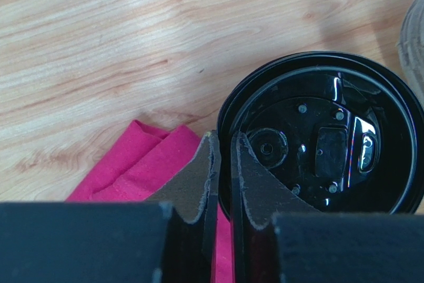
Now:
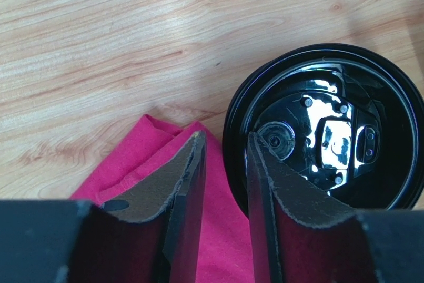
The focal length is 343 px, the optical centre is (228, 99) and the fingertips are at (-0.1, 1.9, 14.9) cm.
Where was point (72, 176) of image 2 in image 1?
[66, 181]
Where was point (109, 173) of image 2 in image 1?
[101, 177]
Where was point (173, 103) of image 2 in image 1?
[160, 108]
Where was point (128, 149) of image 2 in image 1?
[119, 154]
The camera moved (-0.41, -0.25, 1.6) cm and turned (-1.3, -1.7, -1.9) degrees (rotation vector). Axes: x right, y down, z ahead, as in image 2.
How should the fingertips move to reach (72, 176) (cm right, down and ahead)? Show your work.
In image 1: (66, 181)
Lens distortion: small
Without the rotation = (66, 181) rotated by (1.3, 1.7, 1.9) degrees = (77, 167)
Shift in y = 167 - 176 = -9 px, too small to triangulate
Depth by eye ≈ 21.5 cm
Right of the camera = (x - centre x) × depth / focal length = (72 - 228) × 21.5 / 343 = -9.8 cm
Down from the camera = (y - centre y) × depth / focal length = (176 - 99) × 21.5 / 343 = 4.8 cm
Offset = (right, down, depth) - fingertips = (-9.8, 4.8, 21.5) - (-0.1, 1.9, 14.9) = (-9.7, 2.9, 6.6) cm
Between the fingers? no
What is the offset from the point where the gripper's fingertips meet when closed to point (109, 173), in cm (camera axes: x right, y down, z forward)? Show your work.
In image 1: (101, 177)
Lens distortion: small
Without the rotation = (101, 177) rotated by (1.3, 1.7, 1.9) degrees = (111, 164)
Shift in y = 164 - 173 = -9 px, too small to triangulate
Depth by eye ≈ 19.6 cm
Right of the camera = (x - centre x) × depth / focal length = (109 - 228) × 19.6 / 343 = -6.8 cm
Down from the camera = (y - centre y) × depth / focal length = (173 - 99) × 19.6 / 343 = 4.2 cm
Offset = (right, down, depth) - fingertips = (-6.8, 4.2, 19.6) - (-0.1, 1.9, 14.9) = (-6.7, 2.3, 4.7) cm
Between the fingers? no
